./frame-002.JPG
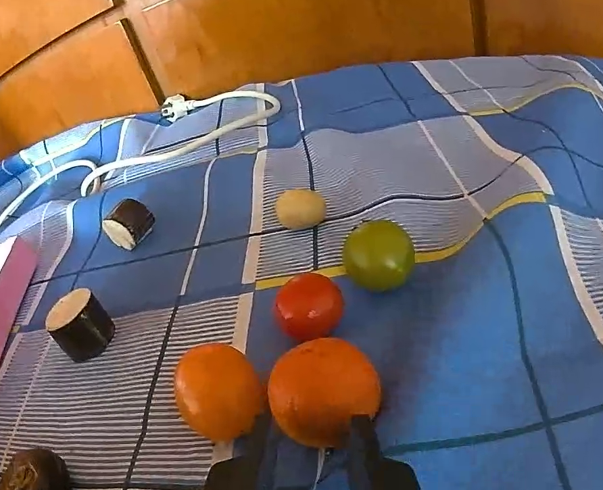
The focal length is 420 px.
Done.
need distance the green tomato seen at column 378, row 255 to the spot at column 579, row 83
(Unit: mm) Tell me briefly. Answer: Around 300 millimetres.
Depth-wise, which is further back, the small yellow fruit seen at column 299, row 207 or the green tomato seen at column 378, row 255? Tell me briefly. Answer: The small yellow fruit is farther.
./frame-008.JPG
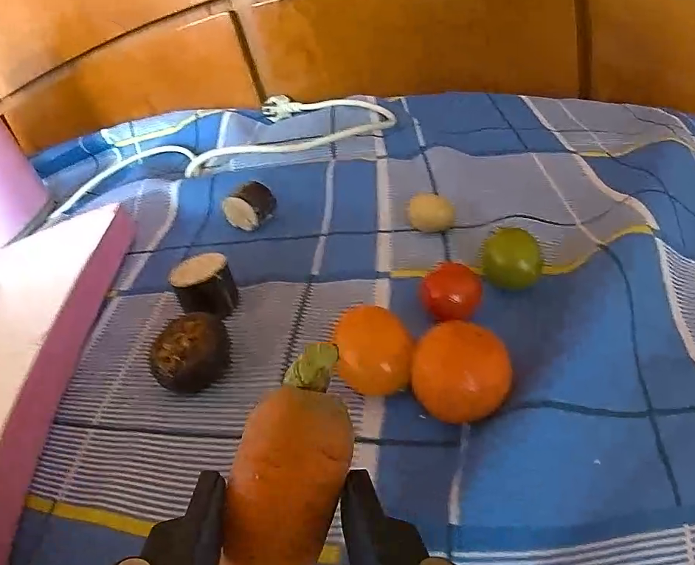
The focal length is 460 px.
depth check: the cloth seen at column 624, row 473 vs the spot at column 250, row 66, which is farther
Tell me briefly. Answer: That's the spot at column 250, row 66.
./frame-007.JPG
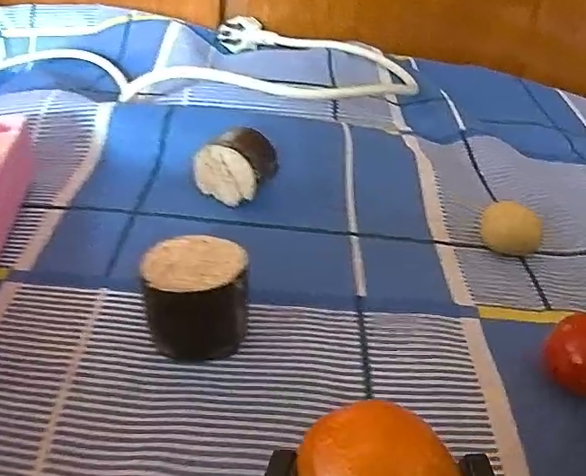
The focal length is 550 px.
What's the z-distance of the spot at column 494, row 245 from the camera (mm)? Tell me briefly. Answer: Looks like 232 millimetres.
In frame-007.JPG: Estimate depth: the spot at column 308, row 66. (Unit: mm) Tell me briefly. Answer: Its depth is about 379 millimetres.
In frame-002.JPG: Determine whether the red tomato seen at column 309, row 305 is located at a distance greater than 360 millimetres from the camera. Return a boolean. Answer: false
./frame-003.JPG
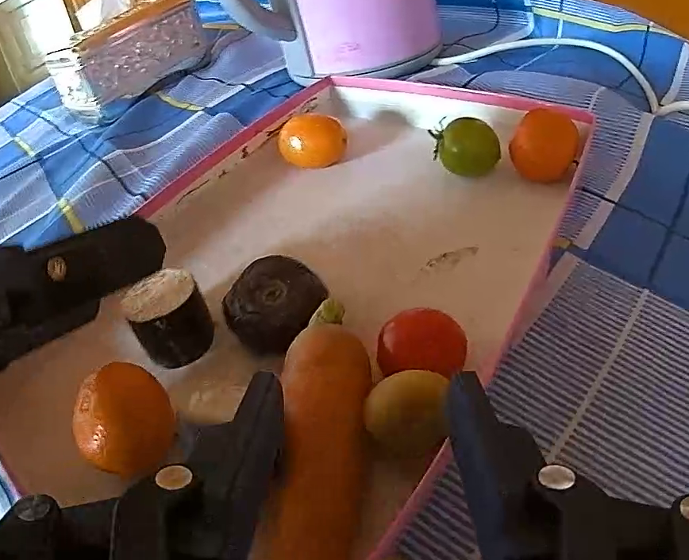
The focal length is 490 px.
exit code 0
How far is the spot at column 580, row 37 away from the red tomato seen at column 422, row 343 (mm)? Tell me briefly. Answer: Just about 388 millimetres.
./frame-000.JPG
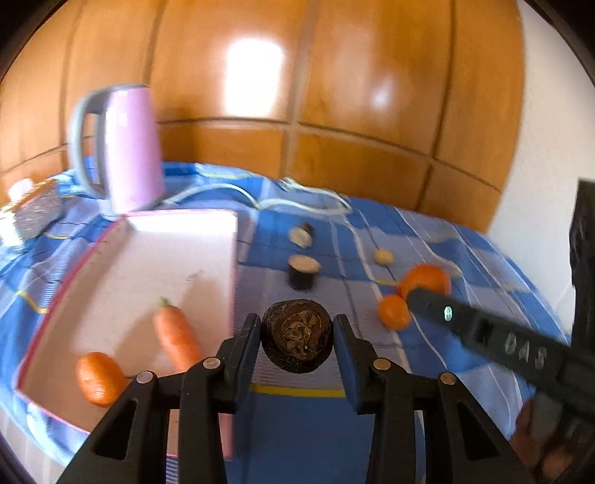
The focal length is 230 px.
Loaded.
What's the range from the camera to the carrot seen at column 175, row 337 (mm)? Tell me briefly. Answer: 140 millimetres from the camera.
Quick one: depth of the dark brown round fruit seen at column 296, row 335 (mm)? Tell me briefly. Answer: It's roughly 103 millimetres from the lens.
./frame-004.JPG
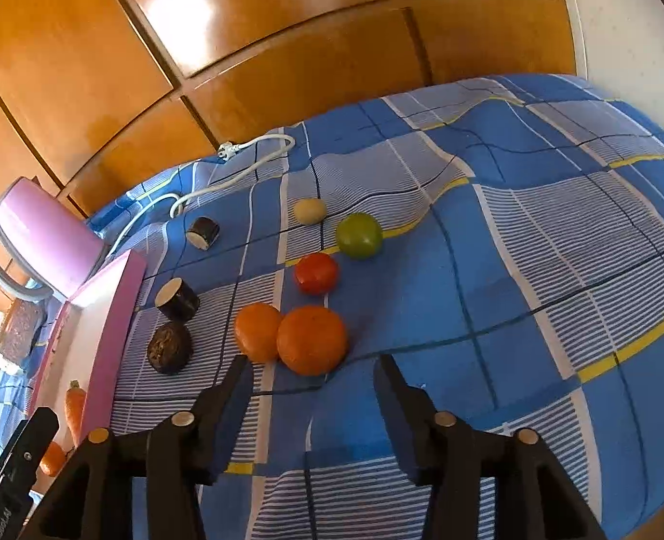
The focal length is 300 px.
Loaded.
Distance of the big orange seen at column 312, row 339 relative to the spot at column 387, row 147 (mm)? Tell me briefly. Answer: It comes to 245 millimetres.
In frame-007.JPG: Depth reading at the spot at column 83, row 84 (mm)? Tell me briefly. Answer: About 360 millimetres.
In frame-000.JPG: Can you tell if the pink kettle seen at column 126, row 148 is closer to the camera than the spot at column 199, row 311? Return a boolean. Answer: false
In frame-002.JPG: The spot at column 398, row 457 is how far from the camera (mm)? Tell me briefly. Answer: The spot at column 398, row 457 sits about 125 millimetres away.
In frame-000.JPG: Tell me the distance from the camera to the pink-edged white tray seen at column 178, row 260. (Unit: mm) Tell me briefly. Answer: About 251 millimetres from the camera.
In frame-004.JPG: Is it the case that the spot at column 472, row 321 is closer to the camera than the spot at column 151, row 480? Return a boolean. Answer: false
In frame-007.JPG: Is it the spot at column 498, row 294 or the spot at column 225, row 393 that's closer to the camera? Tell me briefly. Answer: The spot at column 225, row 393 is closest.
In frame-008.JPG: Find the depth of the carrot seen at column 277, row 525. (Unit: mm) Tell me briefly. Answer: 96 millimetres from the camera.
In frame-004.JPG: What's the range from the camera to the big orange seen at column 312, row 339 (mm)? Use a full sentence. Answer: The big orange seen at column 312, row 339 sits about 148 millimetres away.
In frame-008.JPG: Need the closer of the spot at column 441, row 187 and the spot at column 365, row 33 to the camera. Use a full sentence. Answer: It looks like the spot at column 441, row 187 is nearer.
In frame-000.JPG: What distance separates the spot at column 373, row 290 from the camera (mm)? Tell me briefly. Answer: The depth is 275 millimetres.
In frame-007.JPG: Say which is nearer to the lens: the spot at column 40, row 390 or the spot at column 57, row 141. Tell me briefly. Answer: Should be the spot at column 40, row 390.
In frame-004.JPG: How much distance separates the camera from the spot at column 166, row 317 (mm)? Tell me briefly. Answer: The spot at column 166, row 317 sits about 231 millimetres away.
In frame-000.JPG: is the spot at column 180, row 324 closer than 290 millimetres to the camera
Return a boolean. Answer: true
